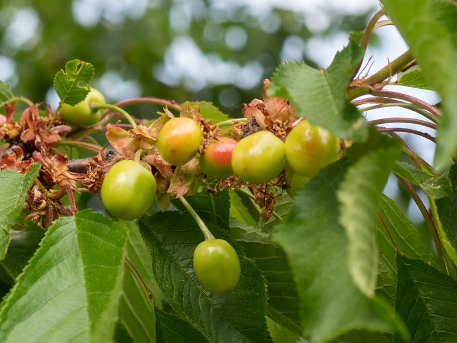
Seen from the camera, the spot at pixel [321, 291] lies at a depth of 13 cm.
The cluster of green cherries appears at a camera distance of 18 cm.
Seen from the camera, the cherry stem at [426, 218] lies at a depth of 20 cm.
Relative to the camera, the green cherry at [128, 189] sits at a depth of 17 cm.
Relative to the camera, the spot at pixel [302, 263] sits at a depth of 13 cm.
